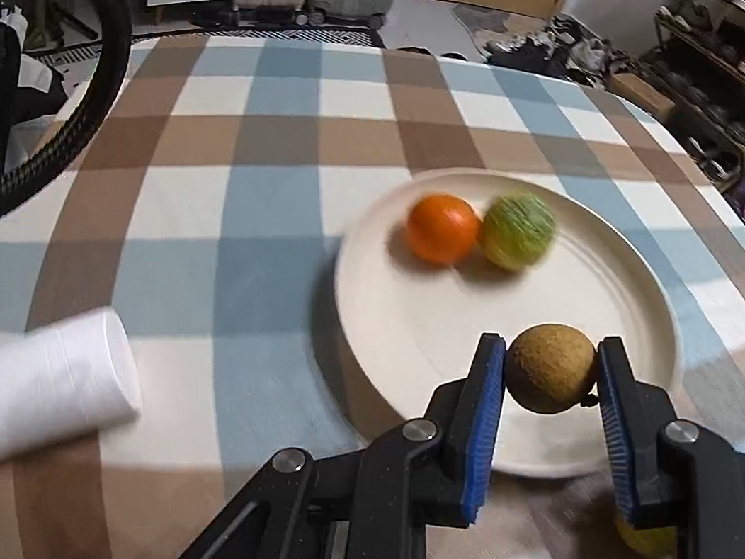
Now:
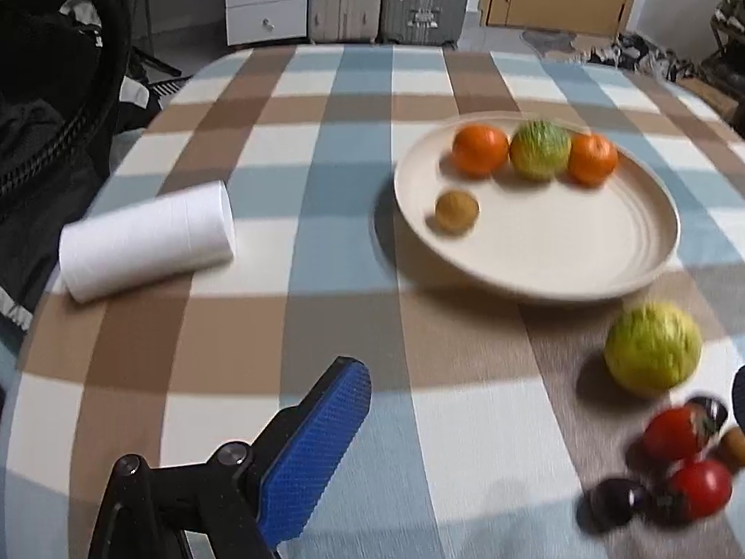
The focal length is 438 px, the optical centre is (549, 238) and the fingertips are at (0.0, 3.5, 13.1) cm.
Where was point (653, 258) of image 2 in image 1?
[651, 377]
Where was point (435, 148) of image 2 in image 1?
[384, 222]
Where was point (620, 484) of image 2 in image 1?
out of view
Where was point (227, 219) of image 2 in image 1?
[122, 362]
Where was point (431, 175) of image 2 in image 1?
[379, 264]
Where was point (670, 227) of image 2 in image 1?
[668, 336]
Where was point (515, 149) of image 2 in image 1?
[487, 233]
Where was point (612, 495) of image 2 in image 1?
out of view
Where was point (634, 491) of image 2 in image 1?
out of view
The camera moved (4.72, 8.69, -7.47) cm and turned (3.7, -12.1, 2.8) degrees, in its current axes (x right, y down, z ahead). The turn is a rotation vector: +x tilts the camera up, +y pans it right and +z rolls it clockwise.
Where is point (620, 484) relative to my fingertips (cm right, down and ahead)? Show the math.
Same point in image 1: out of view, so can't triangulate
Estimated depth ≈ 17.8 cm
Right of the camera ≈ 3.3 cm
Down from the camera ≈ 11.4 cm
From the fingertips = (right, down, depth) − fingertips = (3.3, 11.4, 17.8) − (0.0, 3.5, 13.1) = (3.3, 7.9, 4.7) cm
Is that point where the fingertips would close? no
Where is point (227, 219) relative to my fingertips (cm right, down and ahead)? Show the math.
Same point in image 1: (122, 362)
Lens distortion: too large to triangulate
Estimated depth ≈ 22.8 cm
Right of the camera ≈ -21.0 cm
Down from the camera ≈ -1.2 cm
From the fingertips = (right, down, depth) − fingertips = (-21.0, -1.2, 22.8) − (0.0, 3.5, 13.1) = (-21.0, -4.7, 9.7) cm
Is that point where the fingertips would close? no
